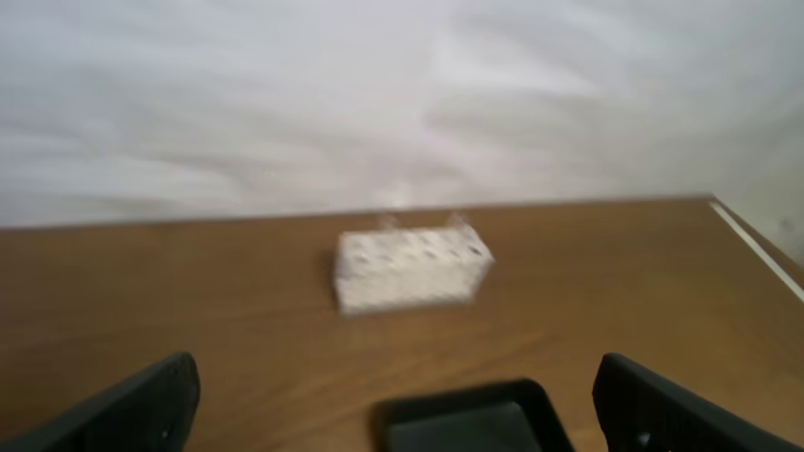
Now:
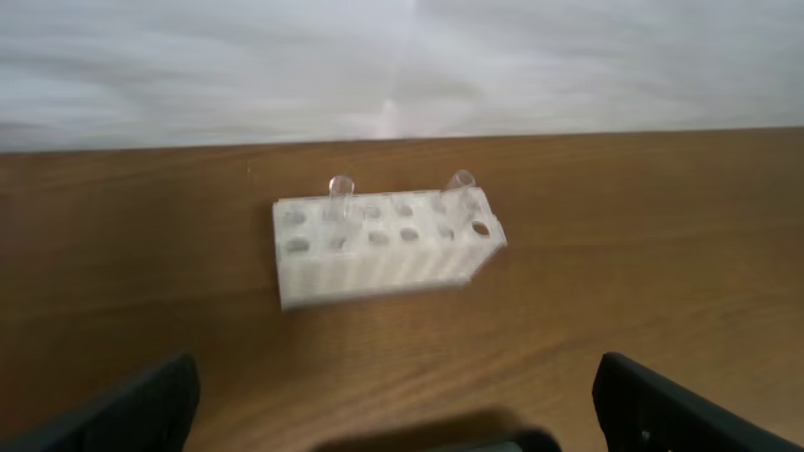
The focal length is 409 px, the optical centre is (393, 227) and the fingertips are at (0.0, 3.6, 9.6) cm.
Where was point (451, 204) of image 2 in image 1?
[453, 235]
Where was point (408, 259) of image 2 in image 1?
[431, 271]
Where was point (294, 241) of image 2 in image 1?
[358, 257]
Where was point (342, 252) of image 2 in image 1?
[388, 265]
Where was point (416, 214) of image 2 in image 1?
[433, 242]
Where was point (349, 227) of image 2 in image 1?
[391, 250]
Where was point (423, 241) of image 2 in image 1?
[440, 258]
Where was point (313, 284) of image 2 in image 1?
[368, 291]
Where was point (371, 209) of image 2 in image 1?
[403, 239]
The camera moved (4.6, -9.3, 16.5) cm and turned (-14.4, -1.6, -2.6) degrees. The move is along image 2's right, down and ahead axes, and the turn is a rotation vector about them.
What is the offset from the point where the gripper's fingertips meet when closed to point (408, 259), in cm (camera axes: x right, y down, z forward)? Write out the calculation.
Match in image 1: (431, 271)
Lens distortion: small
Corrected for the turn = (431, 271) rotated by (14.4, 1.6, 2.6) degrees = (443, 170)
Shift in y = 170 - 259 = -89 px
Pixels from centre = 170 - 227 = -57 px
Depth = (focal length * move down - pixels from centre * move ahead) / shift = (409 * (-9.3) - (-57) * 16.5) / (-89) = (-3803.7 - (-940.5)) / (-89) = -2863.2 / (-89) = 32.2 cm
Right of the camera = (x - centre x) * depth / focal length = (408 - 393) * 32.2 / 409 = 1.2 cm
Down from the camera = (y - centre y) * depth / focal length = (259 - 227) * 32.2 / 409 = 2.5 cm
From the fingertips = (right, down, depth) - fingertips = (1.2, 2.5, 32.2) - (0.0, 3.6, 9.6) = (1.2, -1.1, 22.6) cm
Between the fingers? no
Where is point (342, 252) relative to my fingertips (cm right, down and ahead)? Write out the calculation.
Match in image 1: (388, 265)
Lens distortion: small
Corrected for the turn = (388, 265) rotated by (14.4, 1.6, 2.6) degrees = (400, 162)
Shift in y = 162 - 252 = -90 px
Pixels from centre = 162 - 227 = -65 px
Depth = (focal length * move down - pixels from centre * move ahead) / shift = (409 * (-9.3) - (-65) * 16.5) / (-90) = (-3803.7 - (-1072.5)) / (-90) = -2731.2 / (-90) = 30.3 cm
Right of the camera = (x - centre x) * depth / focal length = (342 - 393) * 30.3 / 409 = -3.8 cm
Down from the camera = (y - centre y) * depth / focal length = (252 - 227) * 30.3 / 409 = 1.9 cm
From the fingertips = (right, down, depth) - fingertips = (-3.8, 1.9, 30.3) - (0.0, 3.6, 9.6) = (-3.8, -1.7, 20.7) cm
Between the fingers? no
